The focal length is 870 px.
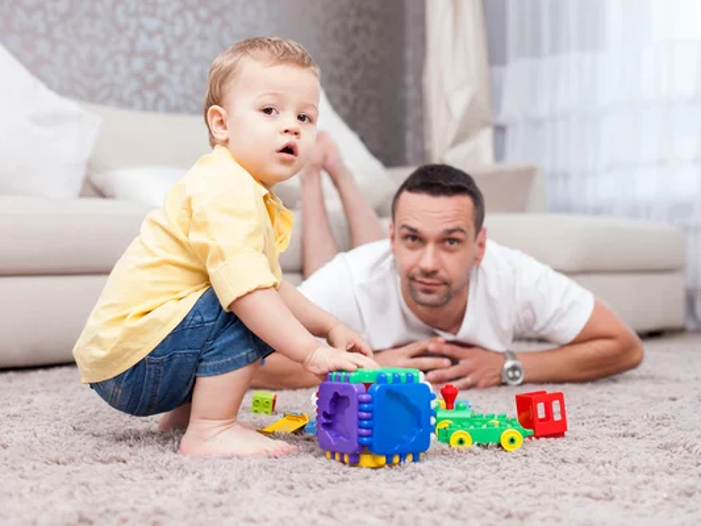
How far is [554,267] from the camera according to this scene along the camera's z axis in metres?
2.76

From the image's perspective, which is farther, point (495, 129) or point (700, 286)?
point (495, 129)

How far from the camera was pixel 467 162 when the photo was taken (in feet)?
12.5

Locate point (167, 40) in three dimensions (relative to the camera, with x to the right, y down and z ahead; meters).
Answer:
(-0.76, -0.92, 3.63)

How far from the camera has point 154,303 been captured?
1176 mm

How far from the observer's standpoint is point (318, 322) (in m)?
1.31

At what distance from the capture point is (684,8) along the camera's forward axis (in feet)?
10.8

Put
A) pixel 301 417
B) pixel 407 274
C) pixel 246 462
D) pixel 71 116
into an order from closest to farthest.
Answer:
1. pixel 246 462
2. pixel 301 417
3. pixel 407 274
4. pixel 71 116

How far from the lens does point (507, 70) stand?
392 centimetres

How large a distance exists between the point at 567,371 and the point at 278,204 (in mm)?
937

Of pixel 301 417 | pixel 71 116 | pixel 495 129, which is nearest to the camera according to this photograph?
pixel 301 417

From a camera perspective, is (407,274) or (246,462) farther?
(407,274)

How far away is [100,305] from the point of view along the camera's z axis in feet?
3.96

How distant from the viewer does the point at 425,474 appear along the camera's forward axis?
1.06m

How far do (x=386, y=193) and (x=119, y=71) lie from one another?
1229 mm

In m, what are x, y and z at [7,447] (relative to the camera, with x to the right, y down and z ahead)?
(-0.48, 0.26, 1.23)

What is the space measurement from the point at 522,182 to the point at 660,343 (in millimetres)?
775

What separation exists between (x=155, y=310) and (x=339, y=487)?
0.35 meters

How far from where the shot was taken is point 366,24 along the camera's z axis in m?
4.25

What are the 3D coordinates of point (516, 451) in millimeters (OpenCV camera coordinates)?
(230, 262, 1215)

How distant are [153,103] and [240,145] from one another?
8.38ft

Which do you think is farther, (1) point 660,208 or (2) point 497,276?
(1) point 660,208

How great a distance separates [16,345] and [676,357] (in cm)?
176
